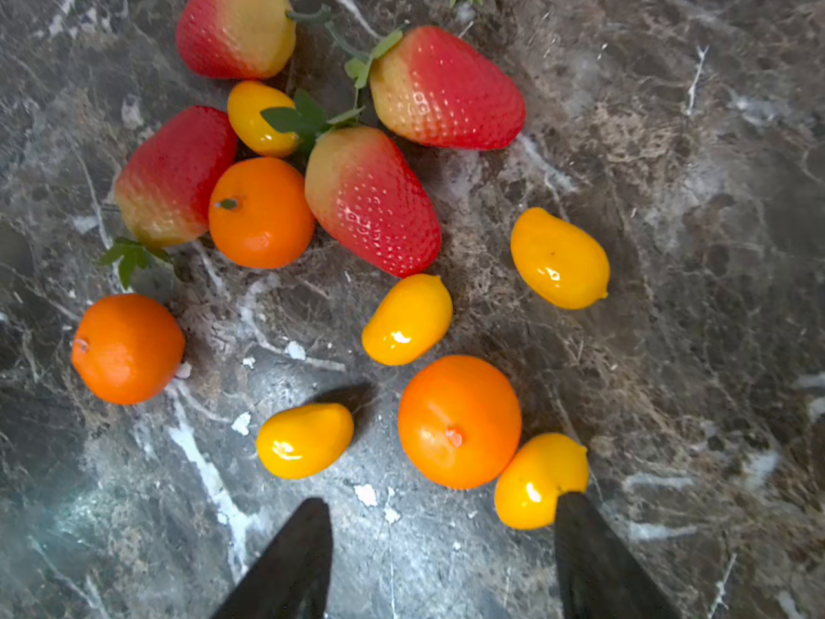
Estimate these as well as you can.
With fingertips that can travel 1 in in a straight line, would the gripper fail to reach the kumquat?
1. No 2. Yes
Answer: 2
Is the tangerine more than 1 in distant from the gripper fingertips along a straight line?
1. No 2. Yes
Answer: 2
